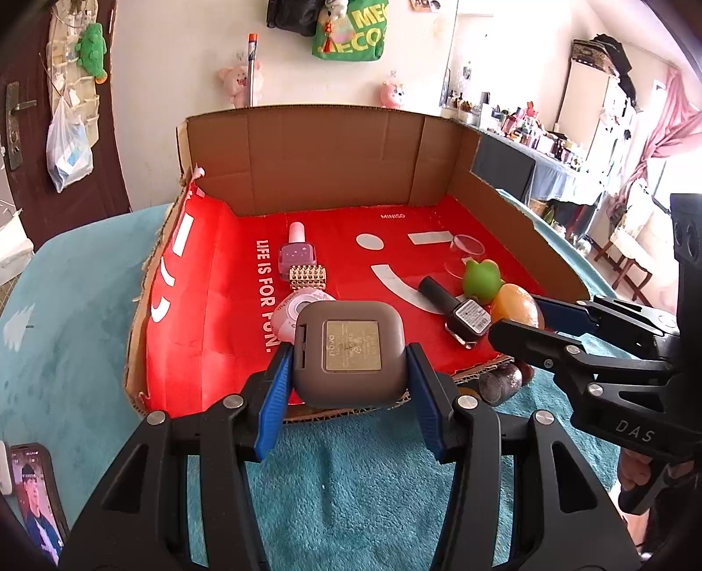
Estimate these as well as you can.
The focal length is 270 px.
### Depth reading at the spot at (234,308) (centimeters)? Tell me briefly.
21.3 cm from the camera.

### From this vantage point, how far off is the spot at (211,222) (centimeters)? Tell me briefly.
Close to 26.0 cm.

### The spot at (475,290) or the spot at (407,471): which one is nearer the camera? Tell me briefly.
It looks like the spot at (407,471) is nearer.

